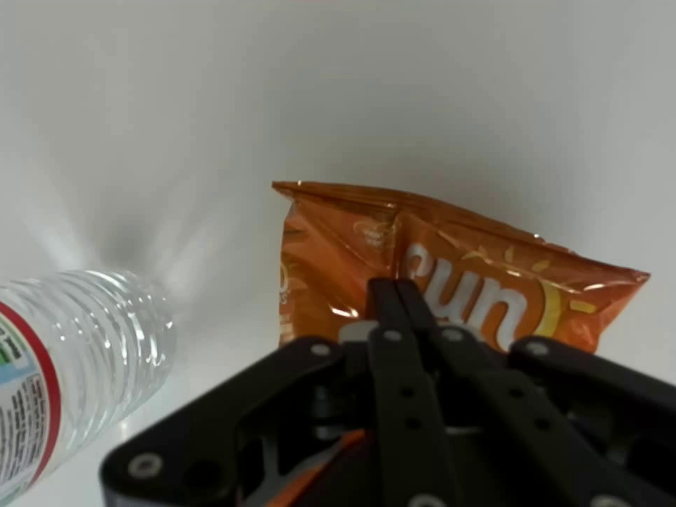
depth excess of the spot at (483, 43) over the spot at (369, 291): 6 cm
range the spot at (483, 43) to the spot at (369, 291): 13 cm
greater camera distance (the spot at (479, 352), the spot at (32, 30)): the spot at (32, 30)
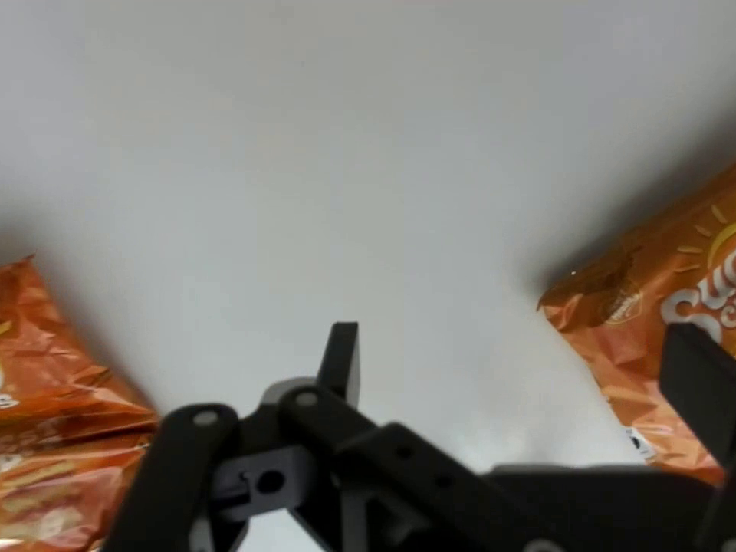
range the spot at (438, 512) to the spot at (638, 27): 23 cm
greater camera distance (the spot at (438, 512), the spot at (507, 120)): the spot at (507, 120)
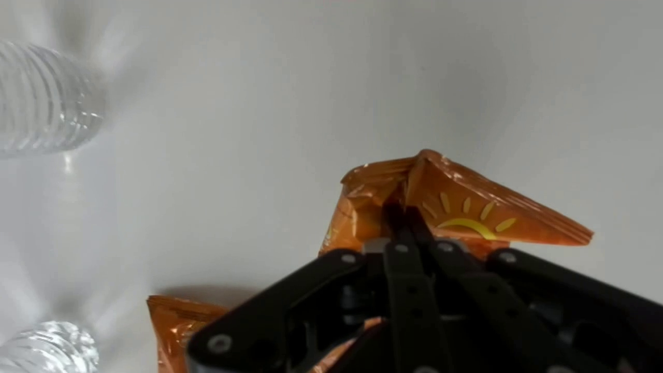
range the spot at (212, 120) to the spot at (632, 144): 29 cm
greater camera distance (the spot at (117, 268), the spot at (457, 262)): the spot at (117, 268)
